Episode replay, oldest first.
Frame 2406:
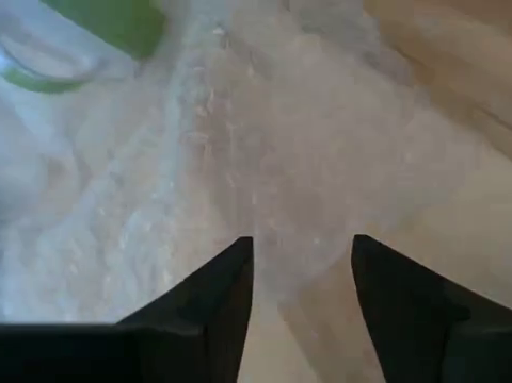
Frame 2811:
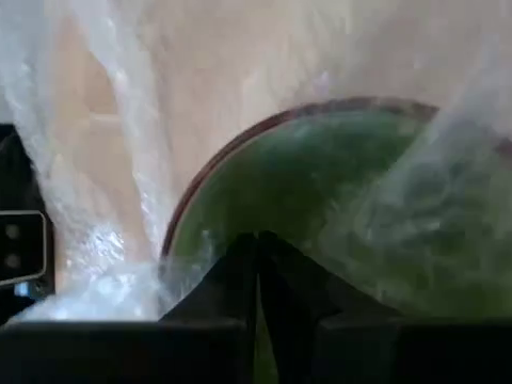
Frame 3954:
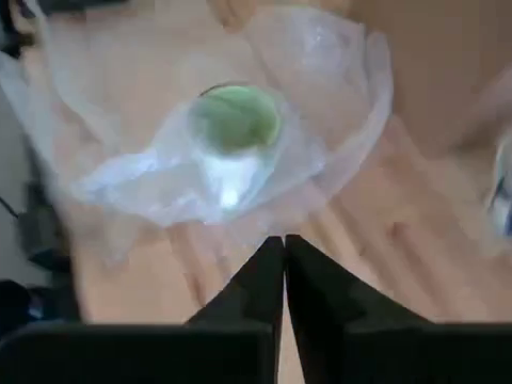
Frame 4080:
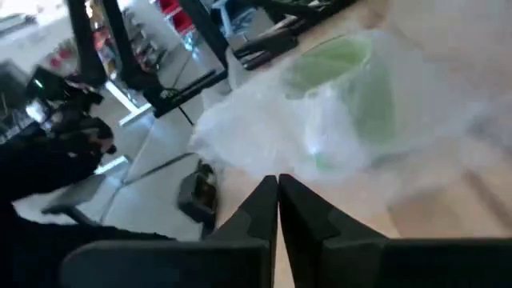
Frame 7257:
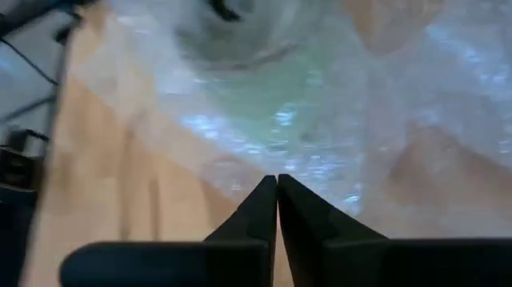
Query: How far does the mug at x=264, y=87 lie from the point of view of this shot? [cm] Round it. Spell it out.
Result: twenty-five centimetres
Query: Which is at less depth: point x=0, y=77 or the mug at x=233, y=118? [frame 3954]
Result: the mug at x=233, y=118
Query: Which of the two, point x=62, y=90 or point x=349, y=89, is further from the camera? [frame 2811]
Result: point x=62, y=90
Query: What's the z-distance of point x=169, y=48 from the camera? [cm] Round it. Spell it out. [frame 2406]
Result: twenty-three centimetres
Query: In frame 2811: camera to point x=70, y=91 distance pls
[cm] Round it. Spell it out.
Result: twenty-one centimetres
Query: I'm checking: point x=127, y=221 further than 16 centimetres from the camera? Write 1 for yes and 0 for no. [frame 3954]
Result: 1
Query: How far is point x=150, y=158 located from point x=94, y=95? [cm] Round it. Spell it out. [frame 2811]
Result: six centimetres
